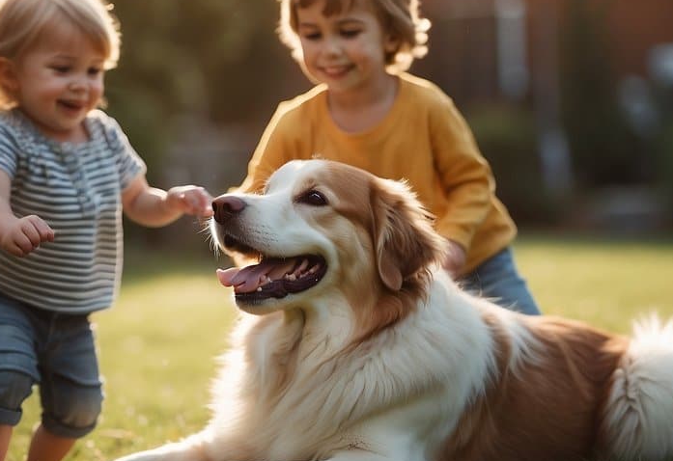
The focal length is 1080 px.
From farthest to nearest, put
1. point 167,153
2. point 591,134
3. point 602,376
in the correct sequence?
point 591,134 → point 167,153 → point 602,376

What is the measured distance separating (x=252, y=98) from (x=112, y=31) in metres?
11.4

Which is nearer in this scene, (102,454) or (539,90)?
(102,454)

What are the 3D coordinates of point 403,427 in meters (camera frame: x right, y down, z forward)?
(0.20, 0.60, 3.27)

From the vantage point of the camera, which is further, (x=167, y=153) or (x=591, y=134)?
(x=591, y=134)

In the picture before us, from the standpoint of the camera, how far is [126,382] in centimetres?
536

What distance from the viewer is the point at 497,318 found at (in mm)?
3622

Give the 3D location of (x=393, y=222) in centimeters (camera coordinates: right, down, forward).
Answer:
(18, -3, 336)

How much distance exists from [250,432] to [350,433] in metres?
0.35

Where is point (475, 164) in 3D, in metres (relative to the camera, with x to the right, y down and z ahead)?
(0.55, -0.26, 4.25)

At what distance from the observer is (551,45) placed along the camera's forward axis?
65.5 ft

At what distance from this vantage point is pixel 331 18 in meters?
4.11

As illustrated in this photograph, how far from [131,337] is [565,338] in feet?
12.0

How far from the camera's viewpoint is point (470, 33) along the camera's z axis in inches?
794

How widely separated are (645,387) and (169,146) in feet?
28.4

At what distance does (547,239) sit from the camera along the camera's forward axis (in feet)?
45.0

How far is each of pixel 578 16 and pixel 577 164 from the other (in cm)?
249

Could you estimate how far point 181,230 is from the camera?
11906mm

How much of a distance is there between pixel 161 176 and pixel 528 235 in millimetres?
5361

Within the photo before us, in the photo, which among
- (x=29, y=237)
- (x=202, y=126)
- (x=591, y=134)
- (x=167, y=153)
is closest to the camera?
(x=29, y=237)

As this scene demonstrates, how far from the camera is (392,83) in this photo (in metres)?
4.35

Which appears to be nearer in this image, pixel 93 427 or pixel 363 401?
pixel 363 401

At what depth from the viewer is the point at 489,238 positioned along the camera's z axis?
4.43m
